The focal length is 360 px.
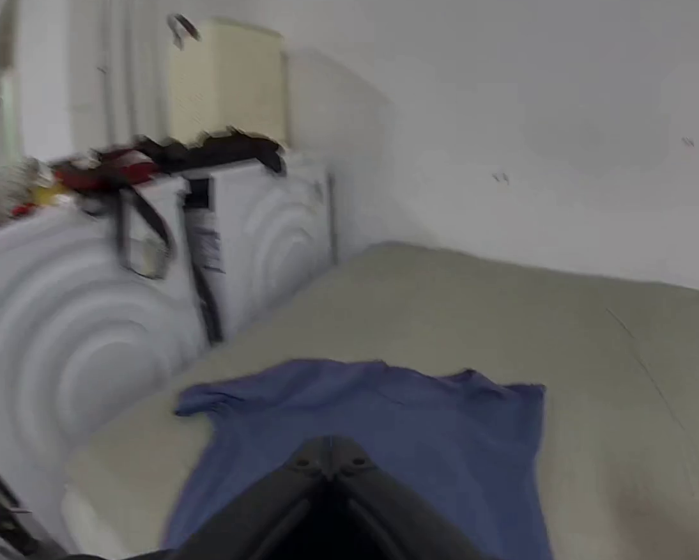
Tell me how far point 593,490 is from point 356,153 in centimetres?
124.8

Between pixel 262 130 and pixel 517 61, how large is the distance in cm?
88.6

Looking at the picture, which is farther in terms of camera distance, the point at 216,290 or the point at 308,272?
the point at 308,272

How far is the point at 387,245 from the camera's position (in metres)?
1.228

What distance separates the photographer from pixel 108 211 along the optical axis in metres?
0.536

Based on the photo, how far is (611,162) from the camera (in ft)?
2.986

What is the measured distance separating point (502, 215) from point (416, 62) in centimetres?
59.3

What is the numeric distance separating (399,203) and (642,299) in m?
0.868

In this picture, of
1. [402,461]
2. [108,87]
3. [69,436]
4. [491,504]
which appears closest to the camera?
[491,504]

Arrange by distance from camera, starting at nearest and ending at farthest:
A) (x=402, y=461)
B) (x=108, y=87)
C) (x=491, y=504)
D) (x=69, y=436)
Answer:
(x=491, y=504) → (x=402, y=461) → (x=69, y=436) → (x=108, y=87)

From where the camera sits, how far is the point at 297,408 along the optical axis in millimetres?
523

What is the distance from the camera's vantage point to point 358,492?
7.7cm

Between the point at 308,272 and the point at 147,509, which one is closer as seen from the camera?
the point at 147,509

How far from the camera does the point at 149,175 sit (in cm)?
62.2

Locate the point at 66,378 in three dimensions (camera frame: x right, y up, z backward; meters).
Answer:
(-0.493, -0.169, -0.489)

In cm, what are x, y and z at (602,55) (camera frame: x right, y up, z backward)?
(78.1, 68.9, -79.8)

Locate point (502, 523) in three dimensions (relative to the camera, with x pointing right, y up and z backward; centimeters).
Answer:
(17.3, -26.7, -32.0)

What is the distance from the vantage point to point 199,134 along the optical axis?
103.9cm

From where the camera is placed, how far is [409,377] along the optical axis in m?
0.569

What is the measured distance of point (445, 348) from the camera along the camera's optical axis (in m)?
0.645

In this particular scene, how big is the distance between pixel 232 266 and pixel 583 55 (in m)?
1.210

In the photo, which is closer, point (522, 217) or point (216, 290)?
point (216, 290)

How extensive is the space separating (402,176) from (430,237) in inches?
9.48
